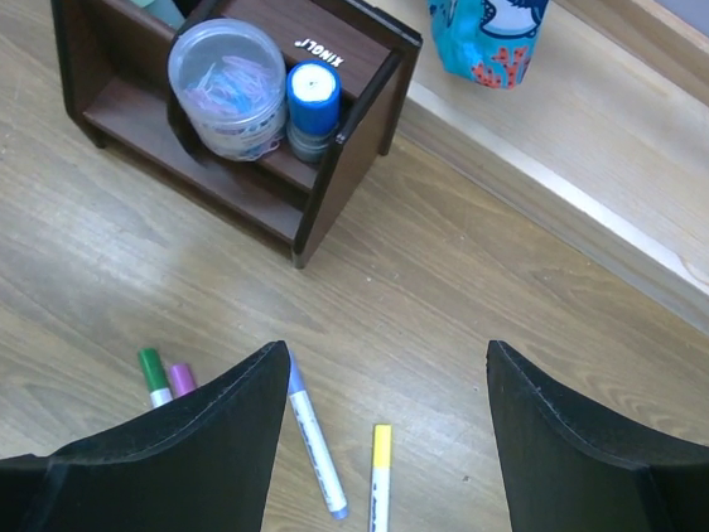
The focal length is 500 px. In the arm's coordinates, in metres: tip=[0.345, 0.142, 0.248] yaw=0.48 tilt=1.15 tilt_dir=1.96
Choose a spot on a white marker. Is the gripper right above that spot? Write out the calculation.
White marker: at (303, 407)
Going straight down, the gripper lands at: (335, 395)
Offset right in the image ≈ -0.023 m
Offset up in the image ≈ -0.009 m
Image right, in the arm's axes = (cos(yaw), sin(yaw)) = (cos(0.48), sin(0.48)) = (0.887, 0.462)
Image up, in the arm's axes = (-sin(yaw), cos(yaw)) = (-0.462, 0.887)
Move = offset right * image right + offset up * image up = -0.023 * (0.887, 0.462) + (-0.009) * (-0.462, 0.887) = (-0.016, -0.019) m
New position = tip + move = (0.345, 0.142) + (-0.016, -0.019) = (0.329, 0.123) m
Distance to move = sqrt((-0.016)^2 + (-0.019)^2) = 0.025 m
Lined up (within 0.02 m)? 0.025 >= 0.02, so no
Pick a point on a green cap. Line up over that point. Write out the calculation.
Green cap: at (148, 357)
Going straight down, the gripper lands at: (335, 395)
Offset right in the image ≈ -0.131 m
Offset up in the image ≈ 0.025 m
Image right, in the arm's axes = (cos(yaw), sin(yaw)) = (cos(0.48), sin(0.48)) = (0.887, 0.462)
Image up, in the arm's axes = (-sin(yaw), cos(yaw)) = (-0.462, 0.887)
Move = offset right * image right + offset up * image up = -0.131 * (0.887, 0.462) + 0.025 * (-0.462, 0.887) = (-0.128, -0.038) m
New position = tip + move = (0.345, 0.142) + (-0.128, -0.038) = (0.217, 0.104) m
Distance to move = sqrt((-0.128)^2 + (-0.038)^2) = 0.134 m
Lined up before the move (within 0.02 m)? 0.134 >= 0.02, so no
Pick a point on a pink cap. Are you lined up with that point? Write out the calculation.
Pink cap: at (182, 378)
Going straight down, the gripper lands at: (335, 395)
Offset right in the image ≈ -0.107 m
Offset up in the image ≈ 0.011 m
Image right, in the arm's axes = (cos(yaw), sin(yaw)) = (cos(0.48), sin(0.48)) = (0.887, 0.462)
Image up, in the arm's axes = (-sin(yaw), cos(yaw)) = (-0.462, 0.887)
Move = offset right * image right + offset up * image up = -0.107 * (0.887, 0.462) + 0.011 * (-0.462, 0.887) = (-0.100, -0.040) m
New position = tip + move = (0.345, 0.142) + (-0.100, -0.040) = (0.245, 0.102) m
Distance to move = sqrt((-0.100)^2 + (-0.040)^2) = 0.108 m
Lined up (within 0.02 m)? 0.108 >= 0.02, so no
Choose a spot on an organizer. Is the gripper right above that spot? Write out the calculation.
Organizer: at (115, 46)
Going straight down, the gripper lands at: (335, 395)
Offset right in the image ≈ -0.153 m
Offset up in the image ≈ 0.214 m
Image right, in the arm's axes = (cos(yaw), sin(yaw)) = (cos(0.48), sin(0.48)) = (0.887, 0.462)
Image up, in the arm's axes = (-sin(yaw), cos(yaw)) = (-0.462, 0.887)
Move = offset right * image right + offset up * image up = -0.153 * (0.887, 0.462) + 0.214 * (-0.462, 0.887) = (-0.235, 0.119) m
New position = tip + move = (0.345, 0.142) + (-0.235, 0.119) = (0.110, 0.261) m
Distance to move = sqrt((-0.235)^2 + 0.119^2) = 0.263 m
Lined up (within 0.02 m)? 0.263 >= 0.02, so no
